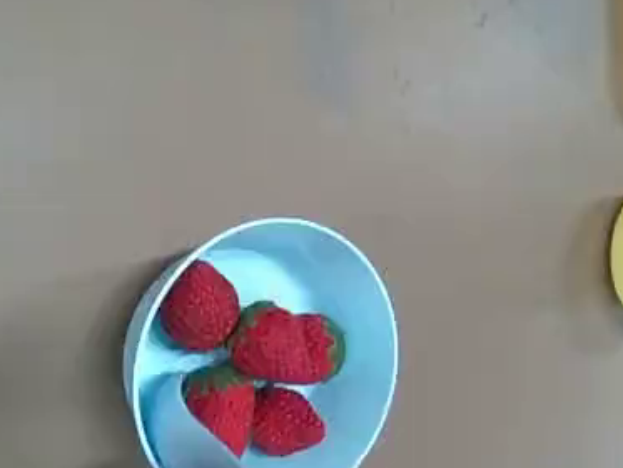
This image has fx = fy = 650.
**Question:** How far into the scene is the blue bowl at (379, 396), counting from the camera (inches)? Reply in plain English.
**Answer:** In this image, the depth of the blue bowl at (379, 396) is roughly 11 in.

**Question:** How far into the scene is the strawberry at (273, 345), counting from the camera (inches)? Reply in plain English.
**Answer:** In this image, the depth of the strawberry at (273, 345) is roughly 10 in.

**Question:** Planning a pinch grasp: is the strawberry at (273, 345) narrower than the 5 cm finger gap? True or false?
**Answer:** true

